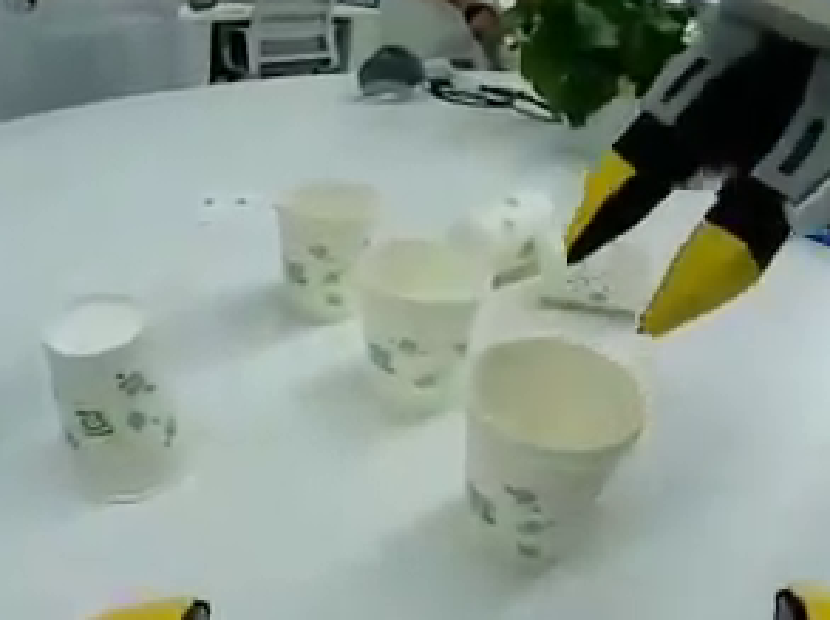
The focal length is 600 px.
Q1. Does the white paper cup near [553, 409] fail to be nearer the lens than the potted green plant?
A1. no

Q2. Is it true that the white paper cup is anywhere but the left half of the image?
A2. yes

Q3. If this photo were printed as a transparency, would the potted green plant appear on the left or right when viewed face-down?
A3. left

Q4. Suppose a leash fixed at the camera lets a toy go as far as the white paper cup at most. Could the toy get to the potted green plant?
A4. no

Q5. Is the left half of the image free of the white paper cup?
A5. yes

